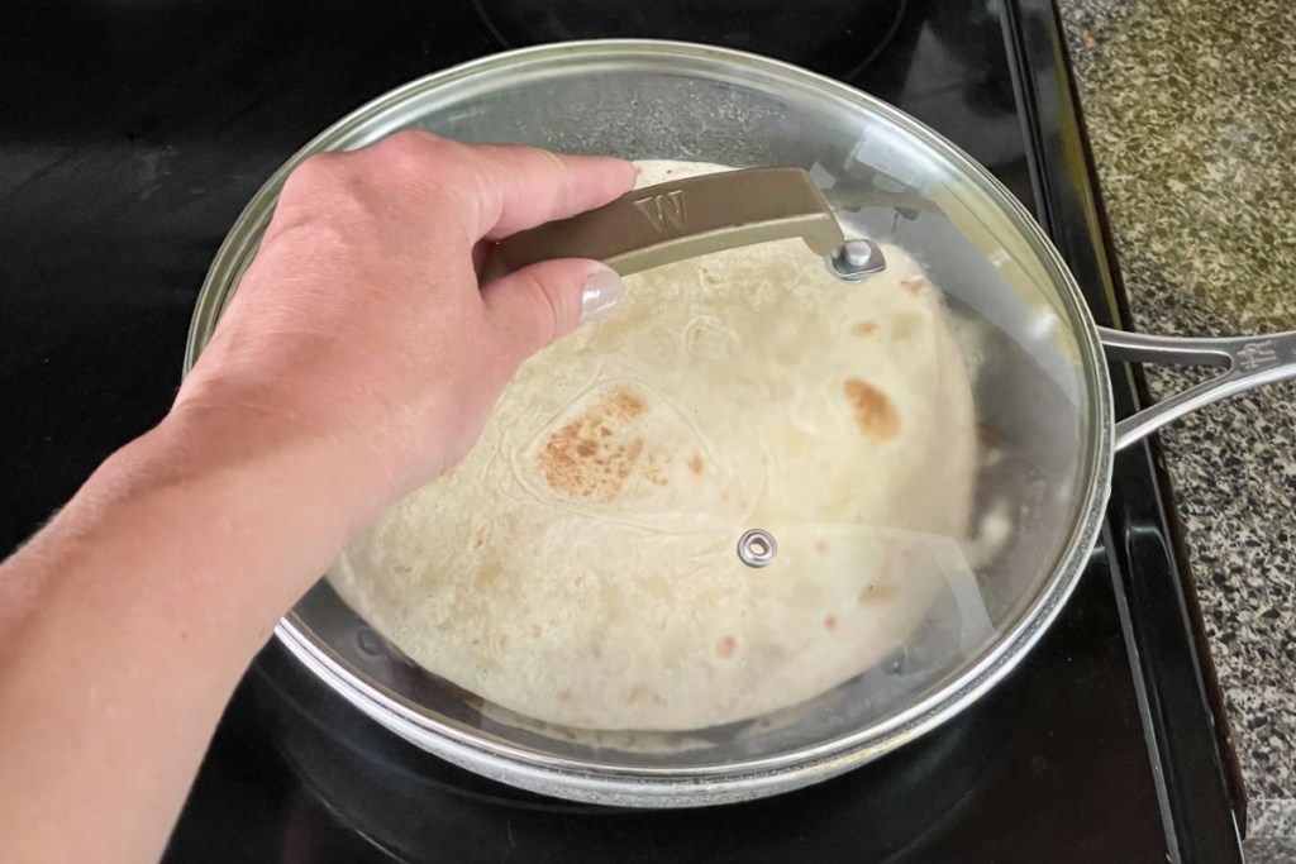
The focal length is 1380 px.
check: width of the glass lid near (727, 443) < 6 inches? (yes/no) No
Can you tell whether the glass lid rim near (766, 764) is broader than 19 inches? (yes/no) No
What's the actual width across the flour tortilla near (681, 488) (inches)? 8.3
